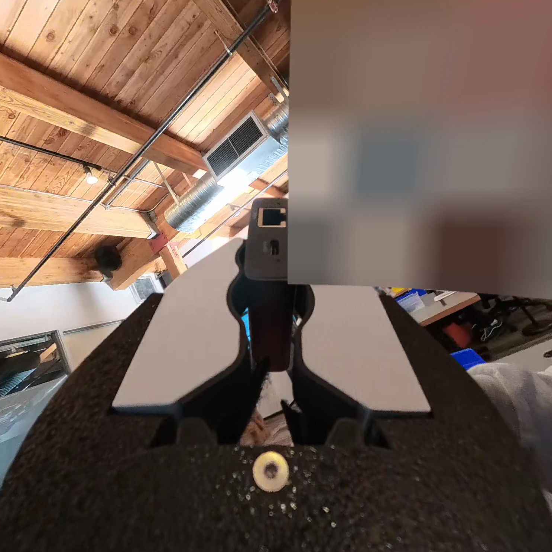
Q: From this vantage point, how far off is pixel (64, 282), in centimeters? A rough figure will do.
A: Around 402 cm.
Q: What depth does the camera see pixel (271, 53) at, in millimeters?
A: Around 2884 mm.
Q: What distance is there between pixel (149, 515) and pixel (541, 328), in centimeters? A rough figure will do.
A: Around 337 cm.
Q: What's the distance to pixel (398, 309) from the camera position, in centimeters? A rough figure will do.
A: Around 9 cm.
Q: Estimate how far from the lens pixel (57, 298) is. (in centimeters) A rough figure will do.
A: Around 394 cm.
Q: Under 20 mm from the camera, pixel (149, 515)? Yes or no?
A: No.
